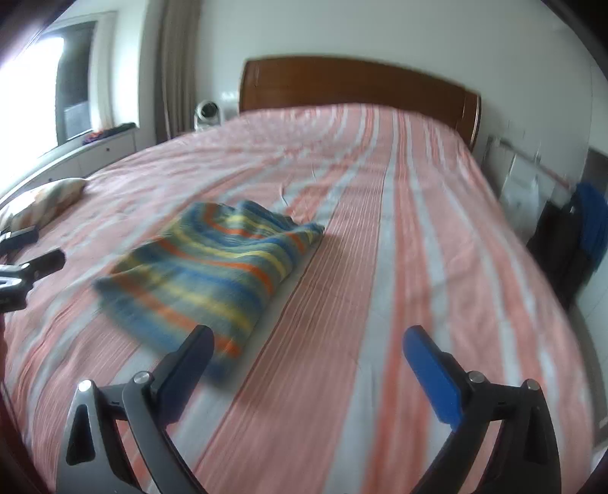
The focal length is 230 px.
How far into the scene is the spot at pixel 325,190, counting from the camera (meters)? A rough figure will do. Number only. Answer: 0.50
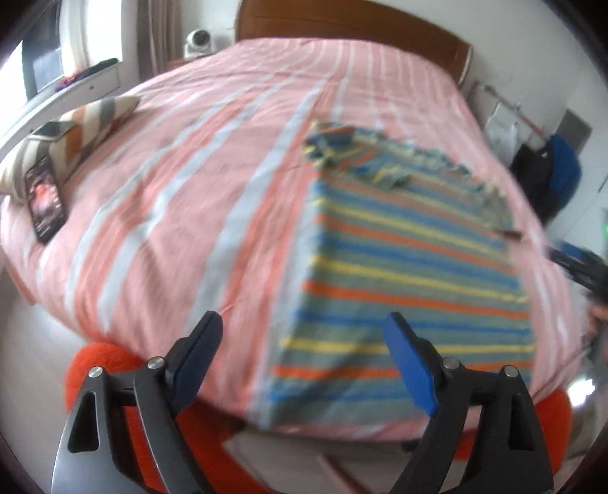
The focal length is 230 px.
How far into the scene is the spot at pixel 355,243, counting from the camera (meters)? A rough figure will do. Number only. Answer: 0.25
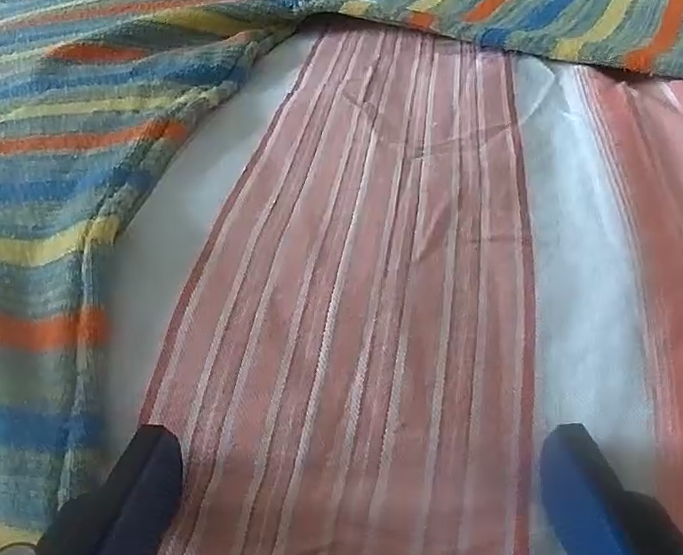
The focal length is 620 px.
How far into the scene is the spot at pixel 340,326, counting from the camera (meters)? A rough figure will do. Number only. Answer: 0.13
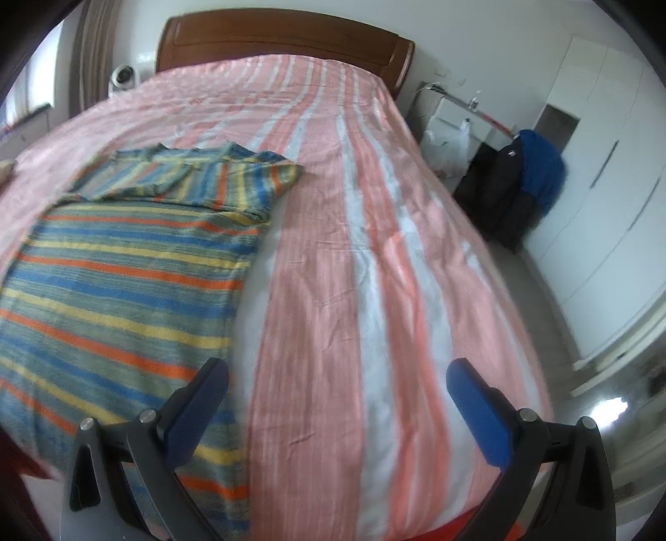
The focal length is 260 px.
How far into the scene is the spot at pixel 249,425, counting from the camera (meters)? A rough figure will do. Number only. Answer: 0.15
